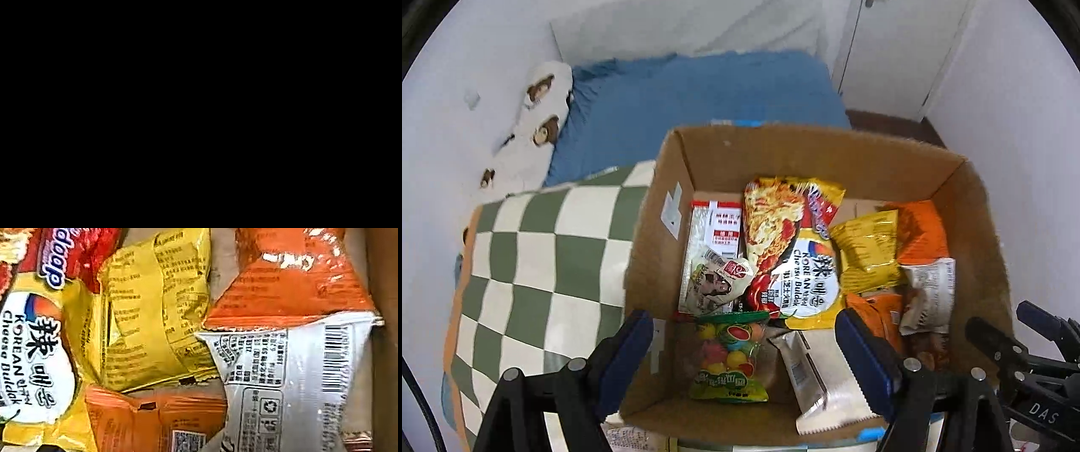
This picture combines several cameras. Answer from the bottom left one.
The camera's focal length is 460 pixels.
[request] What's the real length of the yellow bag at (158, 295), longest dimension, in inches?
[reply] 3.1
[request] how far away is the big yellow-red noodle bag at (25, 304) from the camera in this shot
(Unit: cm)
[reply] 23.5
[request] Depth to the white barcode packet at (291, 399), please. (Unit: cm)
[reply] 19.0
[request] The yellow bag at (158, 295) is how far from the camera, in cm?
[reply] 23.1
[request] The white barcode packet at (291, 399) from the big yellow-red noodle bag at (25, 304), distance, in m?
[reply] 0.156
